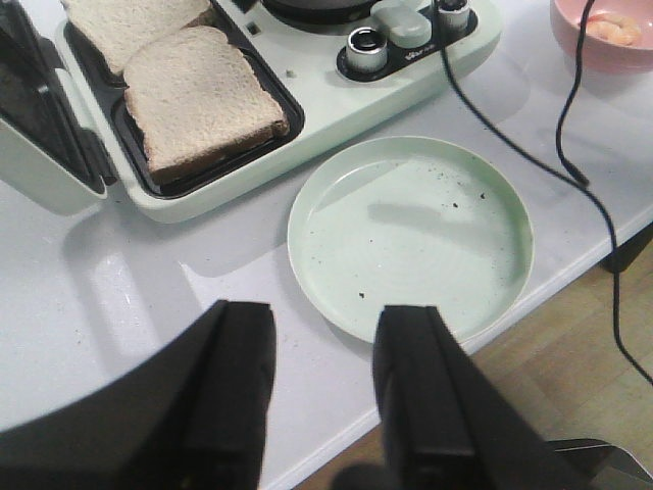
By my estimate, the point at column 438, row 346 is 96 mm from the camera.
In the depth comparison of the point at column 177, row 287 and the point at column 355, row 437, the closer one is the point at column 355, row 437.
The distance from the camera to the point at column 103, row 84 is 434 mm.
The point at column 361, row 421 is at a depth of 338 mm.
Comparing the point at column 522, row 351 with the point at column 348, row 81, the nearer to the camera is the point at column 348, row 81.
